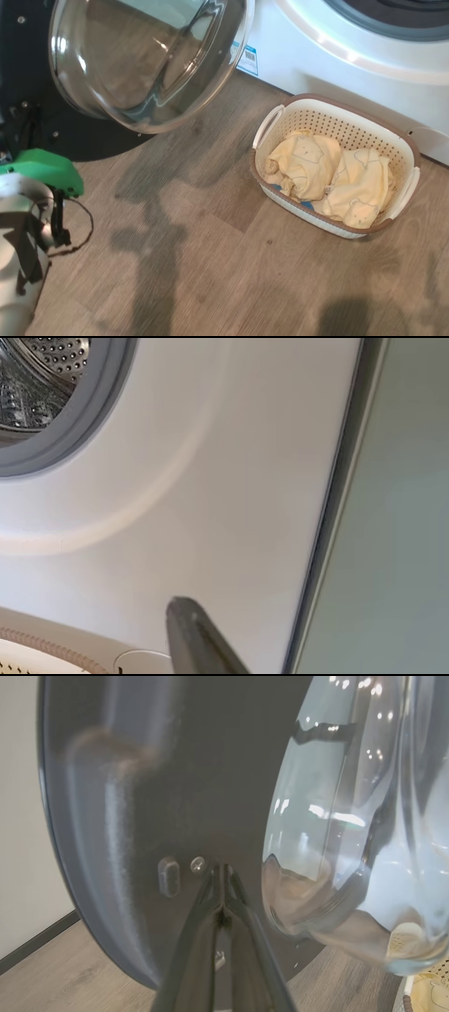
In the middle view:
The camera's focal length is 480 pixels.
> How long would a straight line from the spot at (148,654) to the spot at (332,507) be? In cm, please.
around 23.9 centimeters
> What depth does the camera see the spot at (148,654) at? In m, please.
around 0.474 meters
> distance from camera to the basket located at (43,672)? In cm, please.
around 46.0 centimeters
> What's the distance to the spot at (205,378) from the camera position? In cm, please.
around 32.6 centimeters
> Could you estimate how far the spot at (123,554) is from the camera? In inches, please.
around 16.0 inches
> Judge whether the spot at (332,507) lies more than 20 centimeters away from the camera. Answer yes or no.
yes
